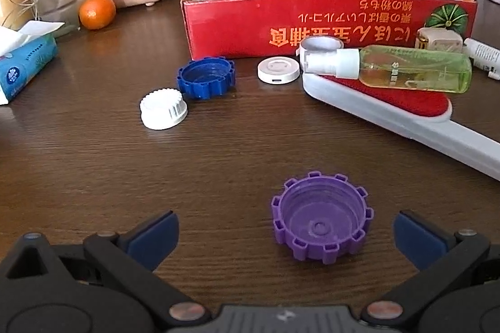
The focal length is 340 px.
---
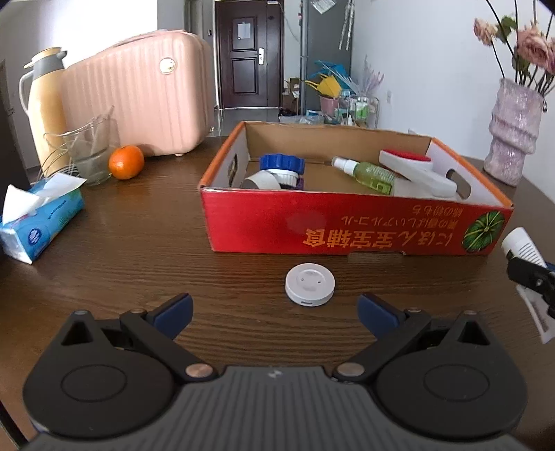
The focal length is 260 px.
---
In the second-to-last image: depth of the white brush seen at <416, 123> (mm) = 234
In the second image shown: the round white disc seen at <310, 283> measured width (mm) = 41
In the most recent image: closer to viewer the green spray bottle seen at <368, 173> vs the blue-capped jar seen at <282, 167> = blue-capped jar
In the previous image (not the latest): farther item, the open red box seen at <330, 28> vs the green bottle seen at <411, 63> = open red box
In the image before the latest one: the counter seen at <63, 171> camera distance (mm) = 232
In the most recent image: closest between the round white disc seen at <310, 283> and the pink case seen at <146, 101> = round white disc
